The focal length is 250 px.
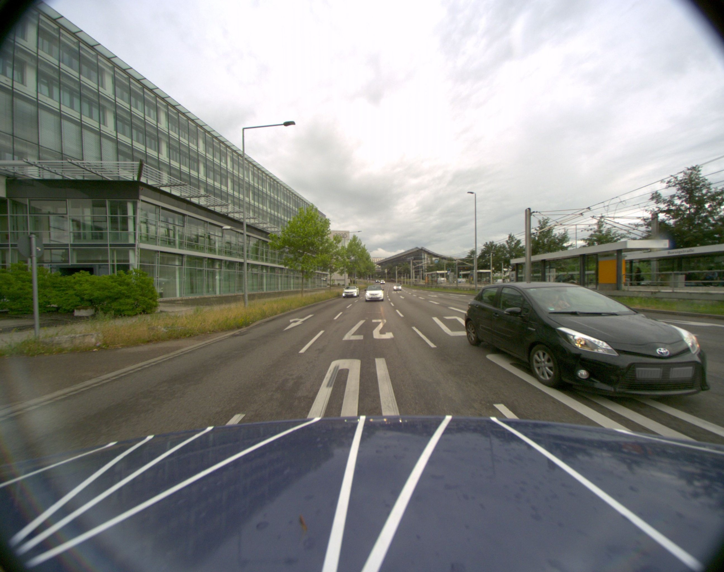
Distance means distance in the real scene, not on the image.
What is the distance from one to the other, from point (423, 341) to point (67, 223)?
2630 centimetres

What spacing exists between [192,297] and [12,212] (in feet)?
40.4

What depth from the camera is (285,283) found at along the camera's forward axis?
1726 inches

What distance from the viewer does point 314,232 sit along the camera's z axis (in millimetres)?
23236

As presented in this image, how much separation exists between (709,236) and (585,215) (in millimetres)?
19441

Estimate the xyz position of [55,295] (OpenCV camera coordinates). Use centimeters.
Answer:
(-1549, 31, 1278)

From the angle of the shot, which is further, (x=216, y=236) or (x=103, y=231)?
(x=216, y=236)

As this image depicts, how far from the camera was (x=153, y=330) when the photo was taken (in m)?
8.33

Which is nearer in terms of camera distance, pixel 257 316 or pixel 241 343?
pixel 241 343

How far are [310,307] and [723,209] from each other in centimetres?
4688

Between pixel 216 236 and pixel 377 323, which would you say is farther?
pixel 216 236

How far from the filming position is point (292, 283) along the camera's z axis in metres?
48.7

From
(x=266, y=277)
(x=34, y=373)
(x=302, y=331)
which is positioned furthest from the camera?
(x=266, y=277)

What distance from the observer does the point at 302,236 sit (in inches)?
910

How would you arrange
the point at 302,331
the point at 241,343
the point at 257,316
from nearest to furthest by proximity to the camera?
the point at 241,343 → the point at 302,331 → the point at 257,316

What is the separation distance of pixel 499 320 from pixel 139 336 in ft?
31.3

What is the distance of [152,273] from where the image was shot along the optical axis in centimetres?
2364

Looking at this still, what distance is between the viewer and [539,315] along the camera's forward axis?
503cm

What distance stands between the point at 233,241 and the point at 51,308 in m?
18.2

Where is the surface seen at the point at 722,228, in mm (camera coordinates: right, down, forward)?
(39703, -6638, 28106)

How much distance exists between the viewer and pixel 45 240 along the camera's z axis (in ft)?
69.0

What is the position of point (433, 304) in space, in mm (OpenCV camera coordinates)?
(5267, 1147, 18983)

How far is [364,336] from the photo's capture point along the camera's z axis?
839cm
